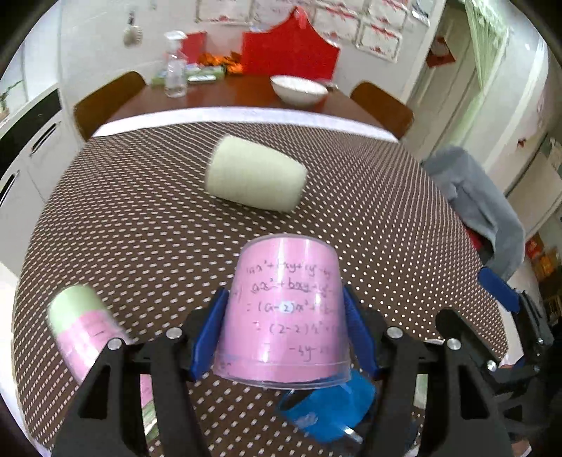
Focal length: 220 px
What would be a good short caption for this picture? Robot gripper above a dining table
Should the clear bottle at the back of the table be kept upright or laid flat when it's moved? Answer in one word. upright
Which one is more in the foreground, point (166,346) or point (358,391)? Point (166,346)
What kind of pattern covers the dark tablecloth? small light dots
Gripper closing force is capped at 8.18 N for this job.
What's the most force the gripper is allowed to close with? 8.18 N
